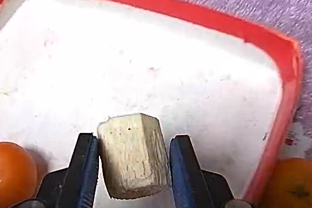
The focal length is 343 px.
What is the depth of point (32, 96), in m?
0.200
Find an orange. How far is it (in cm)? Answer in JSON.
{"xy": [297, 194], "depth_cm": 11.3}
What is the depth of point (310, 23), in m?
0.190
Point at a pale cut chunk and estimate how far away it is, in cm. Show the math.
Position in the image: (133, 163)
Edges: (127, 114), (141, 197)
Size in the image = √((141 - 127)² + (197 - 114)²) = 84 px
True size ≈ 3.0 cm
Distance from the camera = focal length · true size / size in the image = 343 · 3.0 / 84 = 12.2 cm
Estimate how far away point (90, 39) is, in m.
0.214
